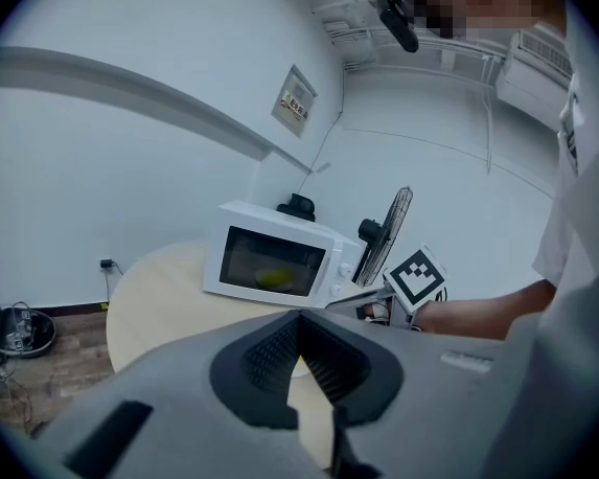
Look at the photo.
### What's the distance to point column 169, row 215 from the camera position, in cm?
Maybe 88.2 cm.

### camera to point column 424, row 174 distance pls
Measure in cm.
Roughly 122.5 cm from the viewpoint.

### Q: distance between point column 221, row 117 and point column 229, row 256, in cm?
They're about 102.3 cm apart.

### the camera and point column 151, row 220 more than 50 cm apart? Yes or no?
yes

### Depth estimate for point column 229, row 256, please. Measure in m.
About 0.390 m from the camera.

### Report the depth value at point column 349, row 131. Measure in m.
Maybe 1.598 m.

